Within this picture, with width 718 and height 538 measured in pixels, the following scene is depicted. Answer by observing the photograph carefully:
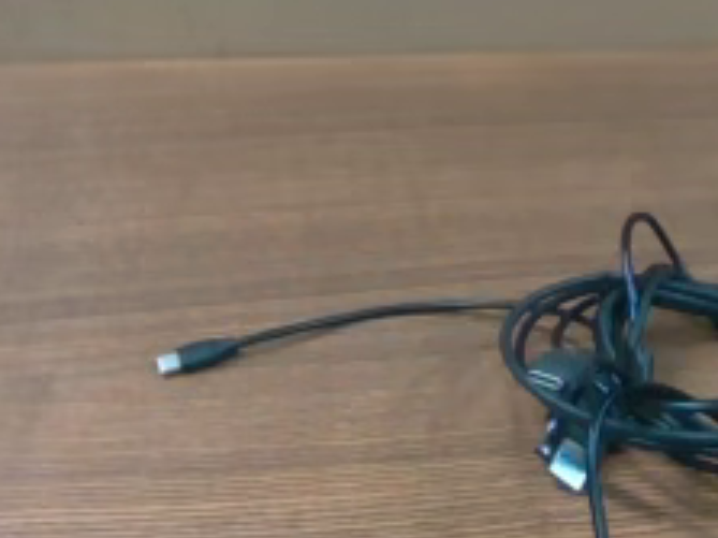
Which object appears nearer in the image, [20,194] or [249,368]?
[249,368]

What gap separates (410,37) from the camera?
62.0 centimetres

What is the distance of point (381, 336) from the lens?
1.305 feet

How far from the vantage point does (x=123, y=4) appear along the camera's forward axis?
604 mm

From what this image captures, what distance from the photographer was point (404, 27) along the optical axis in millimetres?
616

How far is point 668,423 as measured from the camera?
0.339 meters

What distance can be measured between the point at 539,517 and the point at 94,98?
36.2 centimetres

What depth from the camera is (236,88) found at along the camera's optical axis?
581mm

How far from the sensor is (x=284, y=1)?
0.605 metres

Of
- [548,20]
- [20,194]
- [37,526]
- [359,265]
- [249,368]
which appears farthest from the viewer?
[548,20]

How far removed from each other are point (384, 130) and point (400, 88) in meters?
0.051

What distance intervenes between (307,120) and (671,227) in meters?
0.199

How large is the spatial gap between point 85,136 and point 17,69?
0.346ft

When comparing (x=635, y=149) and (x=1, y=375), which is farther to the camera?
(x=635, y=149)

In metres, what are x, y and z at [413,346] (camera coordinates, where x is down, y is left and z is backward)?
(0.028, -0.021, -0.392)

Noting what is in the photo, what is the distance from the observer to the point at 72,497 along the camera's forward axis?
33.7 cm

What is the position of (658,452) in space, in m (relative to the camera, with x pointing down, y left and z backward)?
(0.060, -0.099, -0.343)
